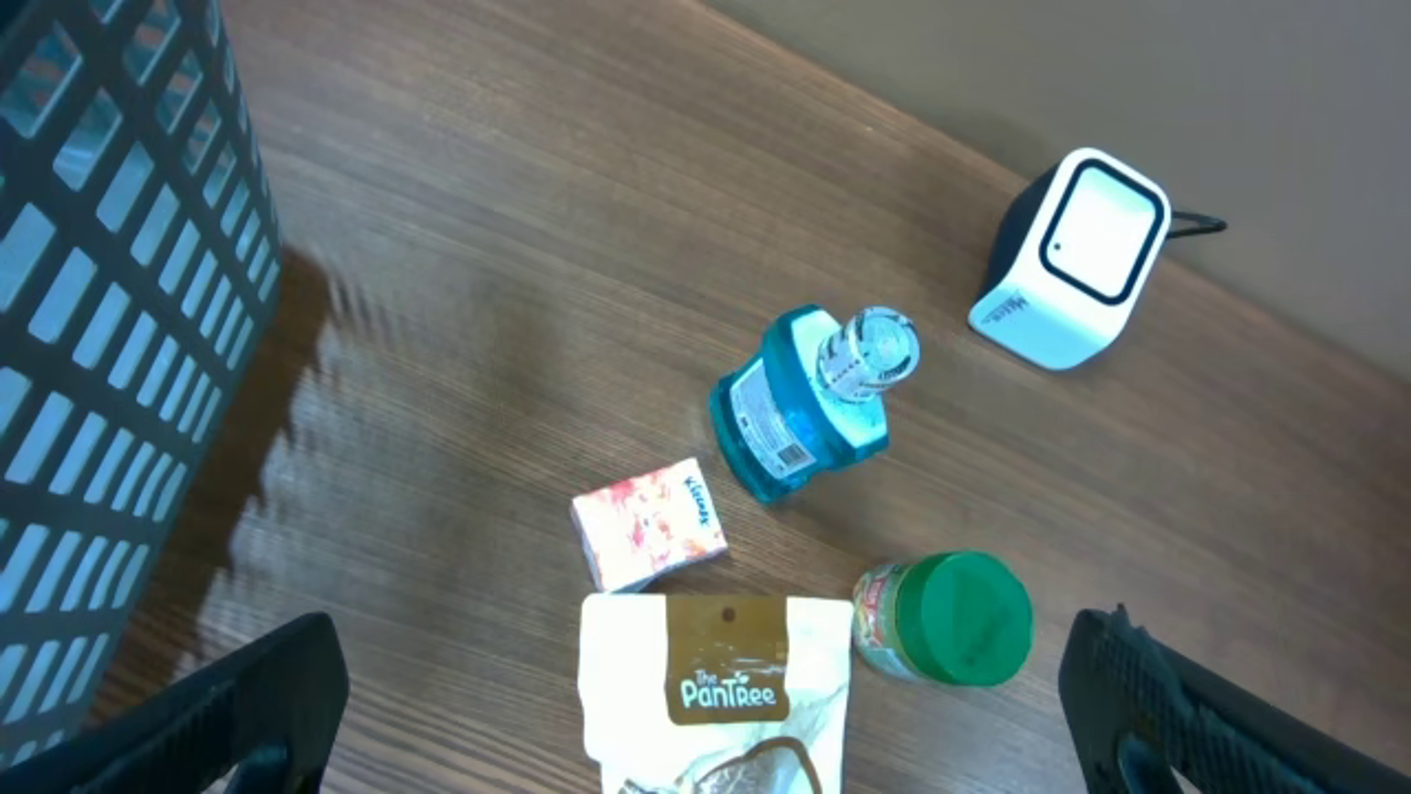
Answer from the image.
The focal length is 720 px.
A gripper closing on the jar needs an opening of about 0.061m.
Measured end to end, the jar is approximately 0.091m.
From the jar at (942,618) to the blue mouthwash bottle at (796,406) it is 0.132m.
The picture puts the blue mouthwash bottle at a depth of 0.322m.
